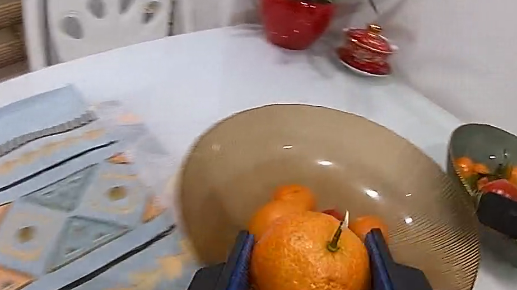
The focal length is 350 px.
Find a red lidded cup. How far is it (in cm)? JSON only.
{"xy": [367, 48], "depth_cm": 61.8}
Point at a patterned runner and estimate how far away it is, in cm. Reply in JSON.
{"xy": [28, 199], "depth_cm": 24.6}
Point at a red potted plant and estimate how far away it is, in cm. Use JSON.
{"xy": [297, 20], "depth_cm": 62.6}
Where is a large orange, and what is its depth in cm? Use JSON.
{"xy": [308, 271], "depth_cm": 9.5}
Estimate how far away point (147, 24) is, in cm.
63.4
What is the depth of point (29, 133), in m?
0.310
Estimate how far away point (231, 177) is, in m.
0.324
